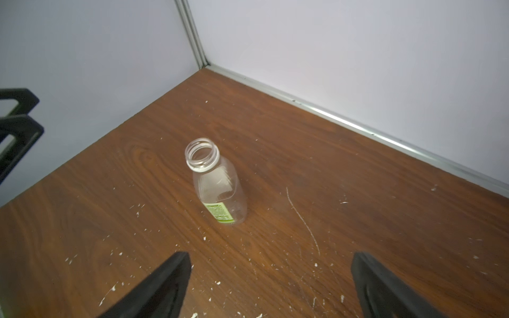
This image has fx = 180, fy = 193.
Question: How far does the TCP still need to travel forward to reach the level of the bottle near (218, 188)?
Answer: 15.1 cm

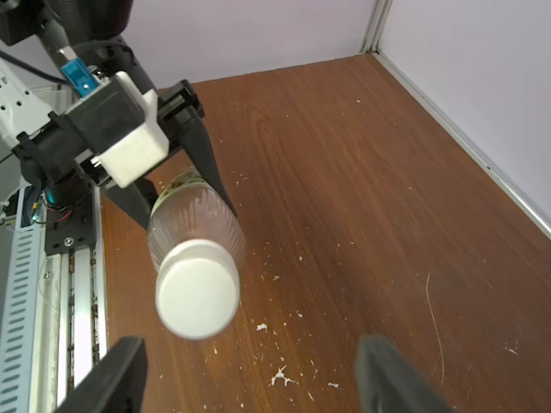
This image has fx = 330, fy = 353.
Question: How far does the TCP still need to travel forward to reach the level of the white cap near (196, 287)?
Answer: 5.2 cm

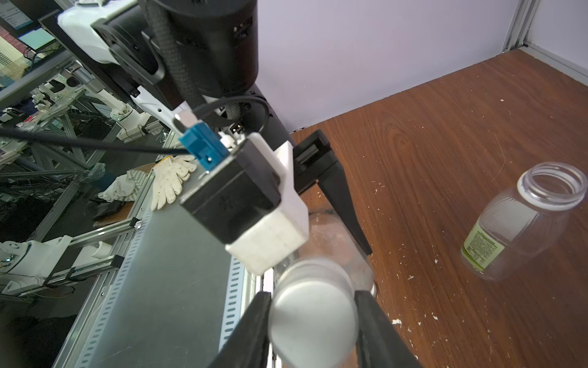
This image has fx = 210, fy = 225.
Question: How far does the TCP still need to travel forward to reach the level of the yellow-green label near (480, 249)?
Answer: 14.6 cm

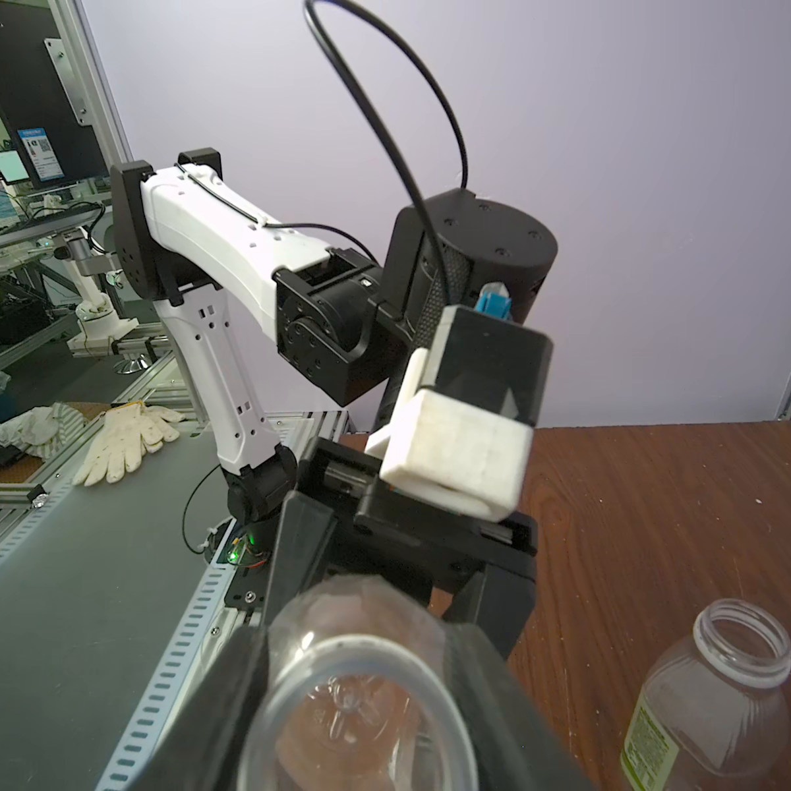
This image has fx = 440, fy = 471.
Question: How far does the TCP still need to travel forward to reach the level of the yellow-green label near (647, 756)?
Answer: 11.0 cm

